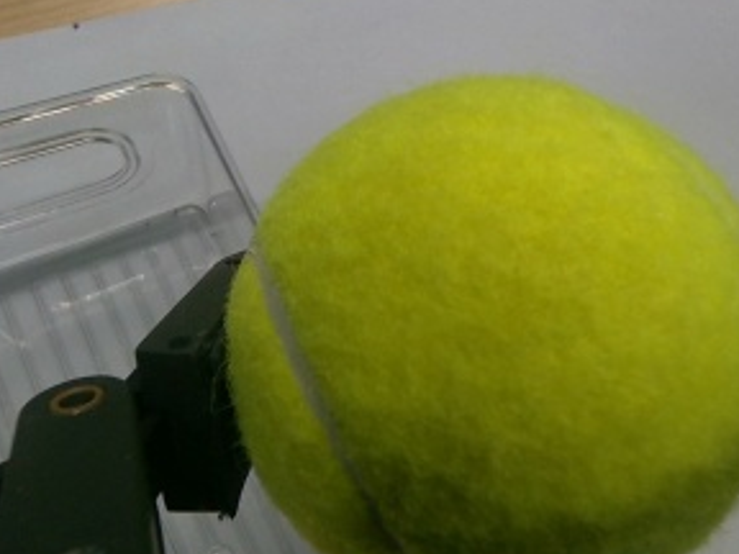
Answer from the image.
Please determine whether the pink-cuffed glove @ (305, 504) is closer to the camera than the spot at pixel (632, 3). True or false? I'd need a view that shows the pink-cuffed glove, and this one doesn't.
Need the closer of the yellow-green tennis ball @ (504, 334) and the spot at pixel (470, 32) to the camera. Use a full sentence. Looking at the yellow-green tennis ball @ (504, 334) and the spot at pixel (470, 32), the camera sits closer to the yellow-green tennis ball @ (504, 334).
